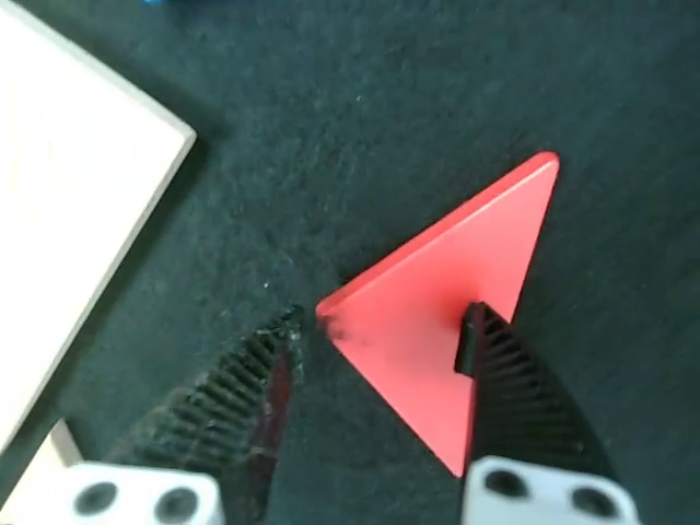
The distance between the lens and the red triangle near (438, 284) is one hundred twenty-eight millimetres.
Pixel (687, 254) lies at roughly one hundred twenty-six millimetres from the camera.
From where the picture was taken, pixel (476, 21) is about one hundred five millimetres away.
